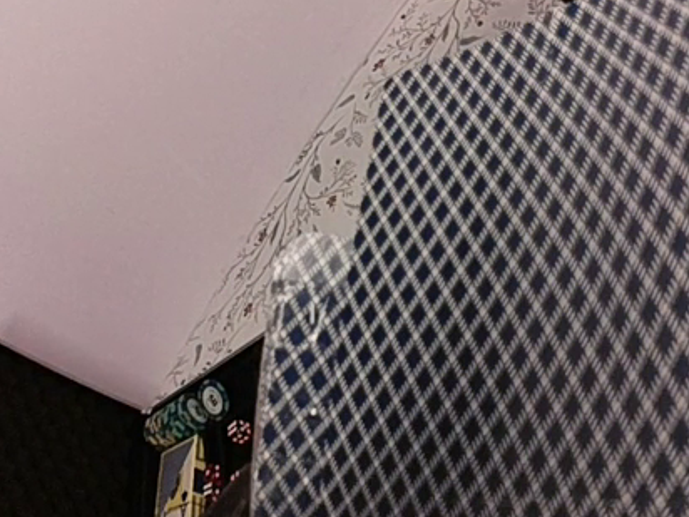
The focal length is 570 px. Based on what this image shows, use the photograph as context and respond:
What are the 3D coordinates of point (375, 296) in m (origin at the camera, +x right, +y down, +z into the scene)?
(0.004, 0.006, 0.083)

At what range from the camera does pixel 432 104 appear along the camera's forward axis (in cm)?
8.8

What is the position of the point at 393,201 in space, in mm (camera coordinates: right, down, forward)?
(8, -9, 87)

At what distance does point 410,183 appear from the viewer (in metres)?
0.086

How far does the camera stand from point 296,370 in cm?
8.7

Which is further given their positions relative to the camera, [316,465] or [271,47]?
[271,47]

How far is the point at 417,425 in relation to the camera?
0.073 metres

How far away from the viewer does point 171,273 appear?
2.053ft

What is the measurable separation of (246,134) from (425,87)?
0.557 meters

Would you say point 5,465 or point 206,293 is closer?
point 5,465

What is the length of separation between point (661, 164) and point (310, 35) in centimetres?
62.1

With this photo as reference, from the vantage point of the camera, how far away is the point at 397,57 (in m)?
0.609

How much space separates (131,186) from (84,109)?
9.5 centimetres

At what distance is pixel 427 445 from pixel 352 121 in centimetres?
56.9

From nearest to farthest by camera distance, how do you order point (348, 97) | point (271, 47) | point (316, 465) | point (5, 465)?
point (316, 465) < point (5, 465) < point (271, 47) < point (348, 97)

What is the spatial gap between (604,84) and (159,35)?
56.4cm

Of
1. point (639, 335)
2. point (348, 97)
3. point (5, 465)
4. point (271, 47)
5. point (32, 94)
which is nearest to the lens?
point (639, 335)

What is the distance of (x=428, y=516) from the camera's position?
6.7cm

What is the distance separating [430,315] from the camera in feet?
0.249

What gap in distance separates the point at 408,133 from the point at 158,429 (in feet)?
1.693

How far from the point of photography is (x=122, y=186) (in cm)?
56.9

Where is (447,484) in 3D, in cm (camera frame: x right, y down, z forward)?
(1.2, 2.8, 6.7)

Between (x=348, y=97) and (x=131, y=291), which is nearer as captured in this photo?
(x=131, y=291)
